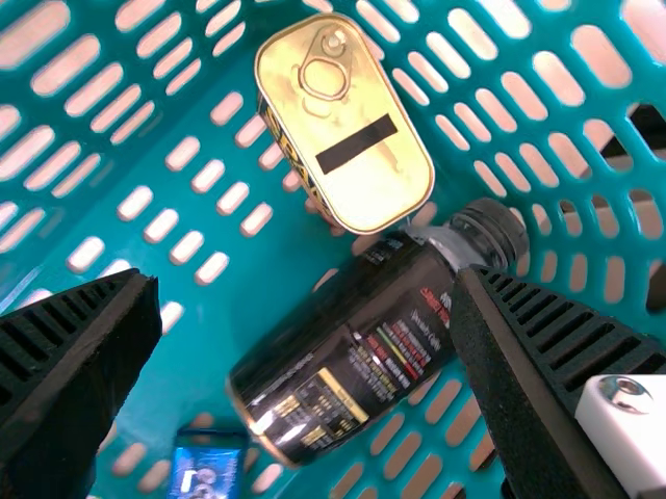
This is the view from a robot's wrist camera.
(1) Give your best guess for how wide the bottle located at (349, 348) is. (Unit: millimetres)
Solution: 68 millimetres
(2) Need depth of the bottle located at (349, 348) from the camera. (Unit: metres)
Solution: 0.181 metres
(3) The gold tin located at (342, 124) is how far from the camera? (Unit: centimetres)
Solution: 19.2 centimetres
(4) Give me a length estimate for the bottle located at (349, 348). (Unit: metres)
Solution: 0.163 metres
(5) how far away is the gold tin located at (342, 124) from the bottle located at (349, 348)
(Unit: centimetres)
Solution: 10.4 centimetres
